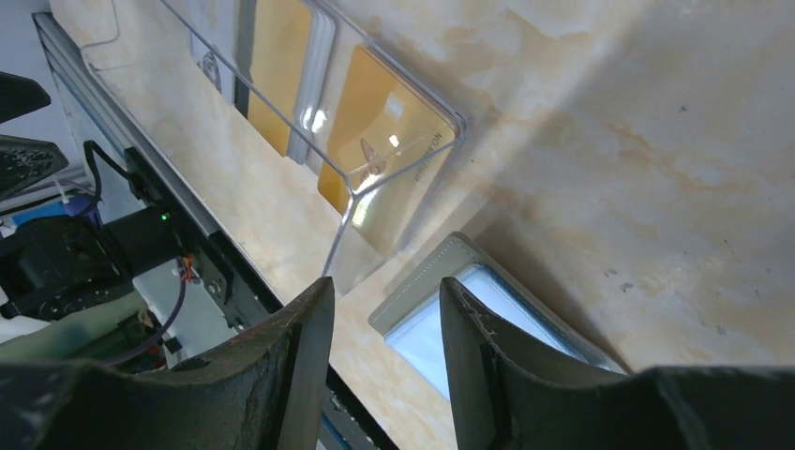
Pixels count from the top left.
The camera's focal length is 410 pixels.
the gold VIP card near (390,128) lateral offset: 0.1 cm right.
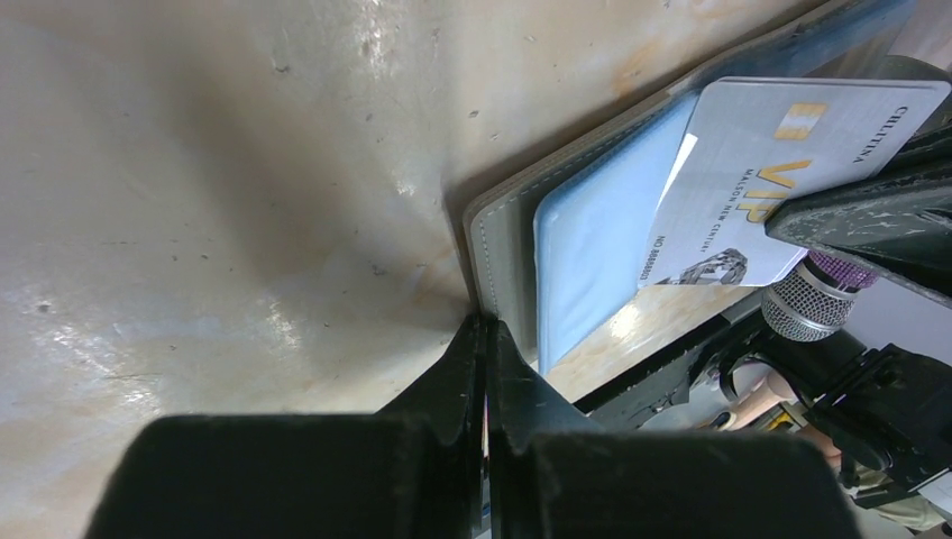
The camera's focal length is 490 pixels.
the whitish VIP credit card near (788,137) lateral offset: 8.0 cm right.
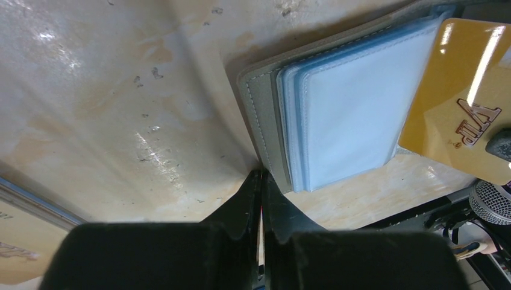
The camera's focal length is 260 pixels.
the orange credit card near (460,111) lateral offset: 9.0 cm right.
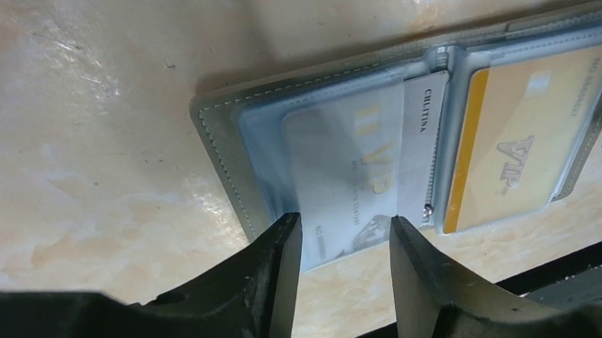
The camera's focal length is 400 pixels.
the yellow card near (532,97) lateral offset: 6.7 cm right.
